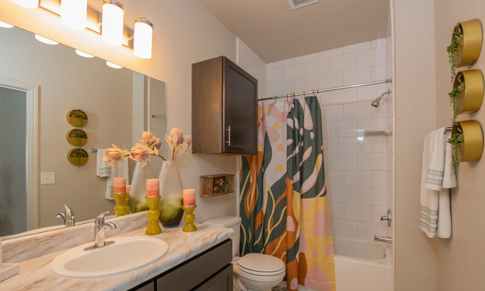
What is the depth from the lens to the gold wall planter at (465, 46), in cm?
103.4
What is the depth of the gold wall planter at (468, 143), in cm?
102.6
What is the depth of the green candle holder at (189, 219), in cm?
142.3
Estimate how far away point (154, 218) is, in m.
1.36
